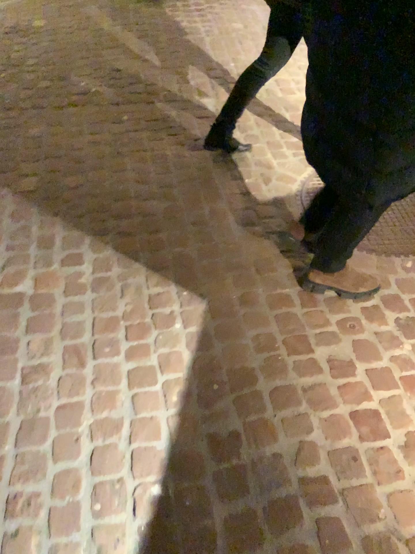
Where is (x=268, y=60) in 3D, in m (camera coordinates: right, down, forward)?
(0.29, -0.98, 2.15)

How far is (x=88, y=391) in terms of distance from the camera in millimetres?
1451

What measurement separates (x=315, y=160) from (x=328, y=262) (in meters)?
0.46

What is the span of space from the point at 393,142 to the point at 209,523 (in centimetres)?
106

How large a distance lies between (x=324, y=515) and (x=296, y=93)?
2.50m

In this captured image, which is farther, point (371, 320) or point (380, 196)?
point (371, 320)

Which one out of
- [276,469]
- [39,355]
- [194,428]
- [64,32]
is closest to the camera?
[276,469]

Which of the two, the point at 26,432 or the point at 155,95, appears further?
the point at 155,95

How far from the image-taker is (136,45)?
3.28 metres

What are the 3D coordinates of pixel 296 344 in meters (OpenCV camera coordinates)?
(0.31, 0.25, 1.60)

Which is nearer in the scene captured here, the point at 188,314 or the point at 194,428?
the point at 194,428

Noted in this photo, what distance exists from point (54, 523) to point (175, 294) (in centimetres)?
84

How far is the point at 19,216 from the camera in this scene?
2041 mm

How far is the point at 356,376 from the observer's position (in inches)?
59.2

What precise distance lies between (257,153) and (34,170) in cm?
113

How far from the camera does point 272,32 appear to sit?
2.04 metres

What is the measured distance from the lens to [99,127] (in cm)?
257

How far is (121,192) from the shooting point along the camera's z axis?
7.11ft

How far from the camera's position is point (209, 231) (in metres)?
2.00

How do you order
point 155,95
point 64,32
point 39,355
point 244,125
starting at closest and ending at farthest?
point 39,355 → point 244,125 → point 155,95 → point 64,32

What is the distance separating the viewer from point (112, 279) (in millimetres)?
1792

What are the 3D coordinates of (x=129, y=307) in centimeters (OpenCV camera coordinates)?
(-28, 13, 170)

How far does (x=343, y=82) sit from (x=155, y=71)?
2290mm
